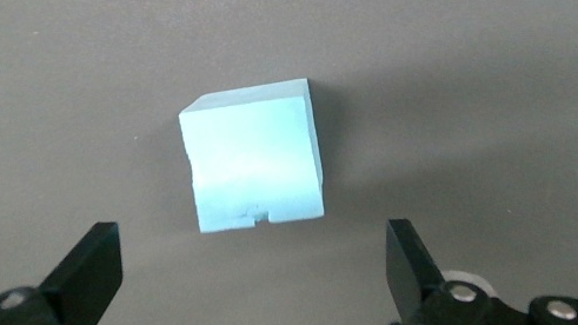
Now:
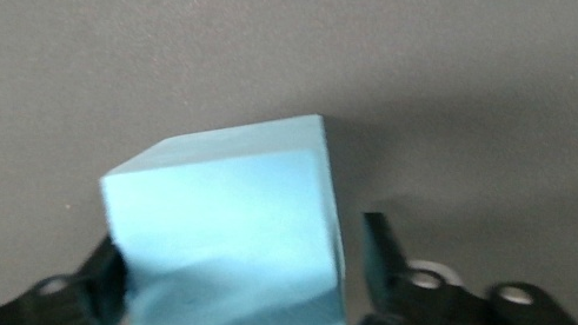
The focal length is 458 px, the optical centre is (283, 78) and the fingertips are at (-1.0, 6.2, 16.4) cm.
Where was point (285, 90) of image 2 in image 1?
[287, 61]
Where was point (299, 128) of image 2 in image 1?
[295, 86]
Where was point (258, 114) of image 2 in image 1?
[268, 77]
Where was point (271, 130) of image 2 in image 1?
[276, 87]
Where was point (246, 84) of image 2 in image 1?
[261, 57]
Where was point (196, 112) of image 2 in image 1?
[226, 75]
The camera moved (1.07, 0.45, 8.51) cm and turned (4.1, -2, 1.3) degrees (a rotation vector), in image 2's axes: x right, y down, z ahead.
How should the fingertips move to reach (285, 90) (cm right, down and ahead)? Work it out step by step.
Match in image 1: (287, 61)
Lens distortion: small
Corrected for the turn = (287, 61) rotated by (-4.1, 2, -1.3) degrees = (303, 94)
Disparity in x = 303 - 285 = 18 px
Pixels from centre = 303 - 283 = 20 px
Depth = (focal length · move right - pixels from centre · move ahead) / disparity = (458 · 1.07 - 20 · 8.51) / 18 = (490.06 - 170.2) / 18 = 319.86 / 18 = 17.8 cm
Right of the camera = (x - centre x) · depth / focal length = (285 - 283) · 17.8 / 458 = 0.1 cm
Down from the camera = (y - centre y) · depth / focal length = (90 - 78) · 17.8 / 458 = 0.5 cm
Offset = (right, down, depth) - fingertips = (0.1, 0.5, 17.8) - (-1.0, 6.2, 16.4) = (1.1, -5.7, 1.4) cm
Between the fingers? no
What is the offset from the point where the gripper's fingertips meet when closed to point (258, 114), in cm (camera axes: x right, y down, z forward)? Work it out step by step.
Match in image 1: (268, 77)
Lens distortion: small
Corrected for the turn = (268, 77) rotated by (-4.1, 2, -1.3) degrees = (284, 110)
Disparity in x = 284 - 258 = 26 px
Pixels from centre = 284 - 283 = 1 px
Depth = (focal length · move right - pixels from centre · move ahead) / disparity = (458 · 1.07 - 1 · 8.51) / 26 = (490.06 - 8.51) / 26 = 481.55 / 26 = 18.5 cm
Right of the camera = (x - centre x) · depth / focal length = (258 - 283) · 18.5 / 458 = -1.0 cm
Down from the camera = (y - centre y) · depth / focal length = (114 - 78) · 18.5 / 458 = 1.5 cm
Offset = (right, down, depth) - fingertips = (-1.0, 1.5, 18.5) - (-1.0, 6.2, 16.4) = (0.0, -4.7, 2.1) cm
Between the fingers? no
